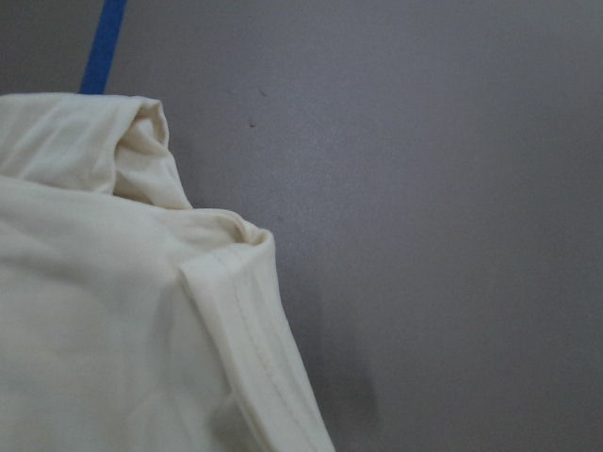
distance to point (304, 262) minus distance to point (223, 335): 0.04 m
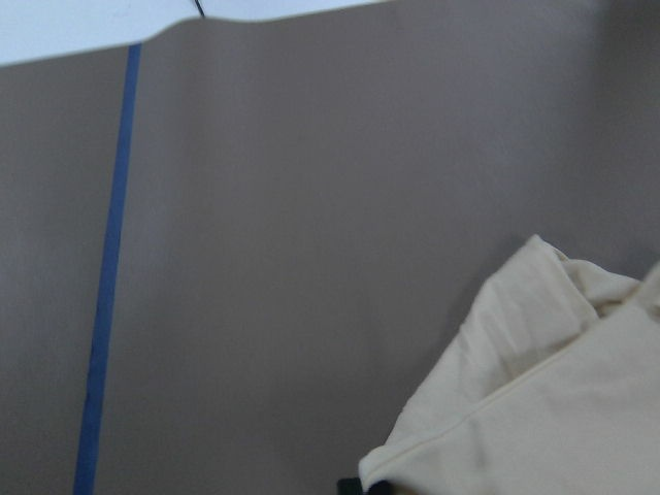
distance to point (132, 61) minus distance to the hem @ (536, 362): 0.13 m
